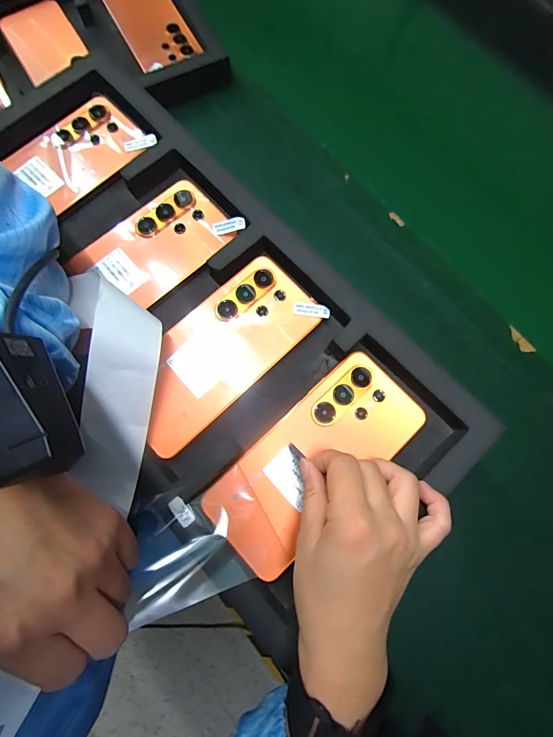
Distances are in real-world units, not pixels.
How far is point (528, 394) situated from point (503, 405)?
0.106ft

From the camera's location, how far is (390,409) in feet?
0.868

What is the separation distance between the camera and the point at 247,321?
281 millimetres

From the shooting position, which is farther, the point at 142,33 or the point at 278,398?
the point at 142,33

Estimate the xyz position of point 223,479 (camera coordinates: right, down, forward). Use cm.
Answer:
(-3.9, 8.1, 25.3)

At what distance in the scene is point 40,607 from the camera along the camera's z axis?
15.1 centimetres

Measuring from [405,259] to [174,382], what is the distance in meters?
0.278

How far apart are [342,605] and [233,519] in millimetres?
97

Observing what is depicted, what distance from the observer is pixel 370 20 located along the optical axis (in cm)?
127.6

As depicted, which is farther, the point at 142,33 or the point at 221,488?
the point at 142,33

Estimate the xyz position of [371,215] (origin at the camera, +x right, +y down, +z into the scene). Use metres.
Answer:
(0.105, -0.170, 0.381)

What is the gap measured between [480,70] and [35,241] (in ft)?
2.460

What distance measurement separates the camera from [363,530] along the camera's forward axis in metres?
0.183

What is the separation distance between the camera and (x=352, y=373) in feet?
0.887

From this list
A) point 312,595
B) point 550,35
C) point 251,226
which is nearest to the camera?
point 312,595

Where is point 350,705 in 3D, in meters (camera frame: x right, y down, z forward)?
(0.038, 0.173, 0.177)

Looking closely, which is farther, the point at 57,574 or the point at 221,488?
the point at 221,488

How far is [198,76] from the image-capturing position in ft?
1.315

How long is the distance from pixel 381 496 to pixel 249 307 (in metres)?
0.170

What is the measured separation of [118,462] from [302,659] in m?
0.163

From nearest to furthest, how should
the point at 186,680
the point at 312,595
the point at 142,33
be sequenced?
the point at 312,595, the point at 142,33, the point at 186,680

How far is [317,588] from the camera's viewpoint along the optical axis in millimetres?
186

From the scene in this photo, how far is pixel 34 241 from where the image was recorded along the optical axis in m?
0.209
